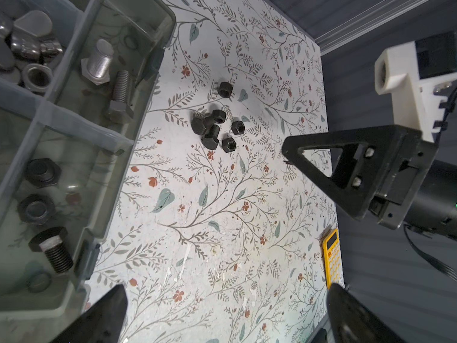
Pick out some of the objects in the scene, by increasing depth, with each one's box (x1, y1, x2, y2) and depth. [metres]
1. black nut: [17, 194, 56, 225], 0.146 m
2. silver metal nut: [22, 63, 53, 94], 0.154 m
3. black bolt: [28, 227, 73, 273], 0.158 m
4. black nut: [25, 158, 61, 188], 0.161 m
5. silver bolt: [81, 39, 114, 85], 0.183 m
6. black nut: [191, 115, 215, 136], 0.273 m
7. black bolt: [202, 125, 220, 150], 0.285 m
8. black nut: [210, 109, 226, 124], 0.294 m
9. black nut: [218, 82, 233, 98], 0.310 m
10. black nut: [221, 137, 236, 153], 0.328 m
11. black nut: [231, 120, 245, 135], 0.343 m
12. yellow calculator: [321, 229, 344, 288], 0.547 m

